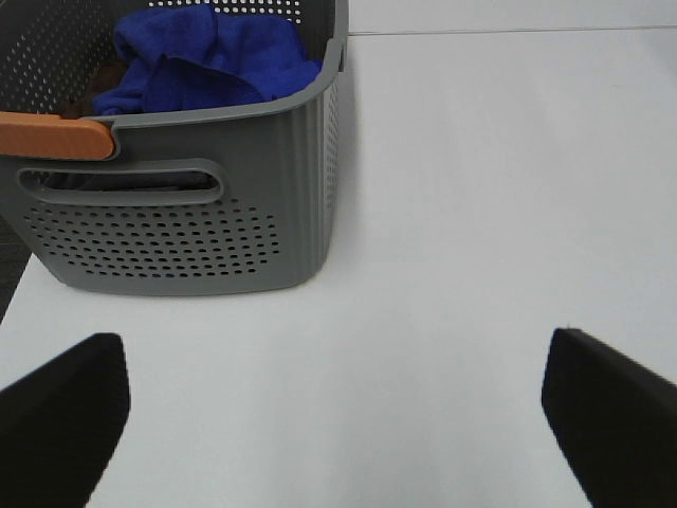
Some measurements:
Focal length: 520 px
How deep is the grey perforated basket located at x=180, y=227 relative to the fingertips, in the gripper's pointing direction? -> 227 millimeters
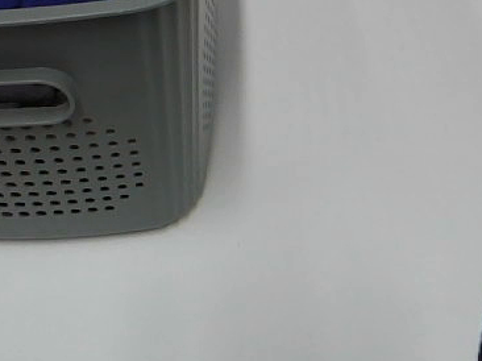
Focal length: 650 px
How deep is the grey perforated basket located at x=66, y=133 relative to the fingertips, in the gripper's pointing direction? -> 221 millimeters
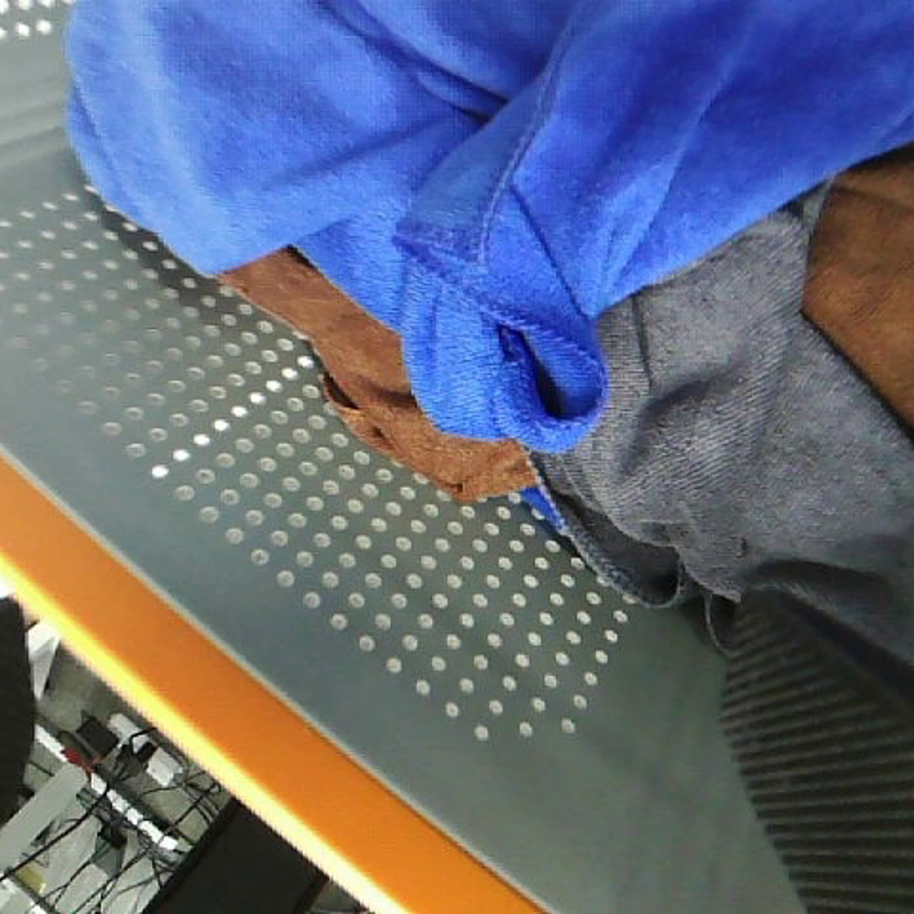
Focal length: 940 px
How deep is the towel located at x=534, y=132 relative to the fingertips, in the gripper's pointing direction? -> 127 millimeters
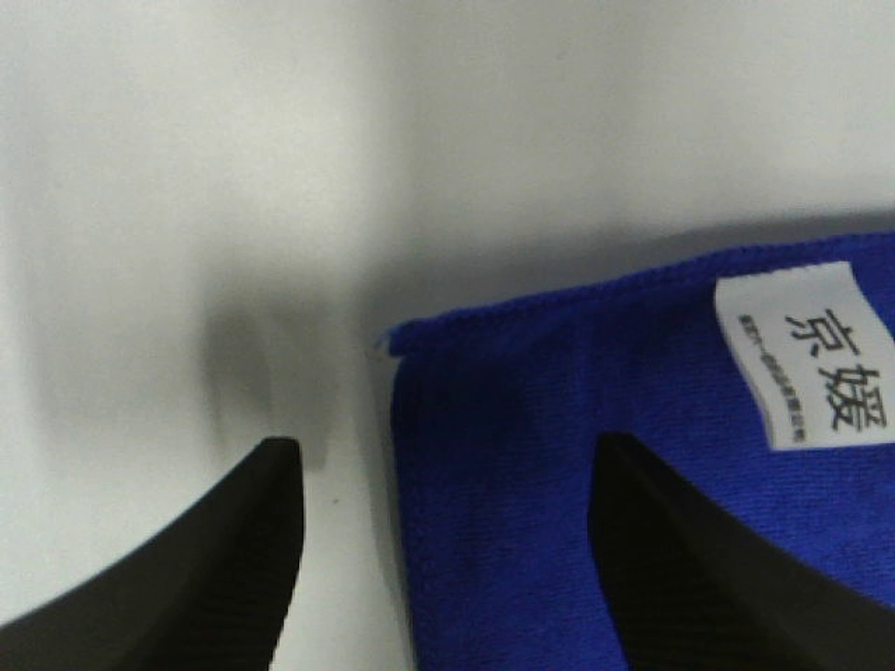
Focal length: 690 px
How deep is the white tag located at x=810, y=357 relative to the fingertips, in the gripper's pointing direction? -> 18 millimeters
